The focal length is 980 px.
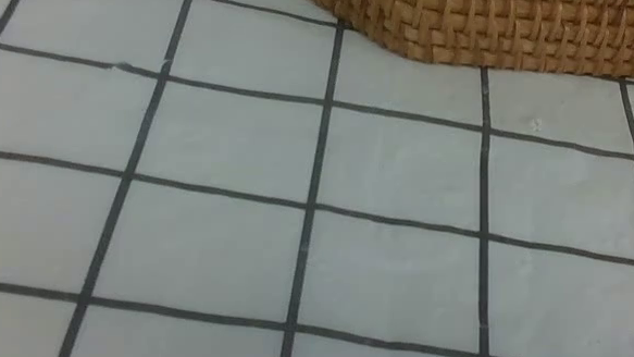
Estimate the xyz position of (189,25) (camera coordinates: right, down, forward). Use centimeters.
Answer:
(-3.8, -4.6, 29.8)

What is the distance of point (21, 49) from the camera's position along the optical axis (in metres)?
0.281

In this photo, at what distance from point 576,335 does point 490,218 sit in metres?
0.040

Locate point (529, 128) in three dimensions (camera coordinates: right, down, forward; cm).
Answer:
(6.3, -1.5, 28.9)

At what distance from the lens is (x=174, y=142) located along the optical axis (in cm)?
26.5

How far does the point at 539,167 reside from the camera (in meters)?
0.279

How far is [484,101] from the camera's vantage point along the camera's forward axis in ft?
0.965

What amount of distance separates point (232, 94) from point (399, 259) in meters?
0.071

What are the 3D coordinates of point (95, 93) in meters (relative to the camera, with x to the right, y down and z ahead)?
(-0.060, -0.023, 0.274)

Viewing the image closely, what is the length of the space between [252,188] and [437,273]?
53mm

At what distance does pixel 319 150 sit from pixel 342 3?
0.185 feet

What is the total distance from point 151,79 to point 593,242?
0.428 ft

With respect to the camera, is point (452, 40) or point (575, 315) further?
point (452, 40)

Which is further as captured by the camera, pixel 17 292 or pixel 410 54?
pixel 410 54

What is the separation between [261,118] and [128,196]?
4.6cm

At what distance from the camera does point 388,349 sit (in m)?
0.231

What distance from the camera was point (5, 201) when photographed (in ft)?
0.803

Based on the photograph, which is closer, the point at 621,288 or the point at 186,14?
the point at 621,288

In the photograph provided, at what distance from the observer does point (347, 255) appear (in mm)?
248

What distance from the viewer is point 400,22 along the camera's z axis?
11.49 inches

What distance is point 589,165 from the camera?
0.926ft
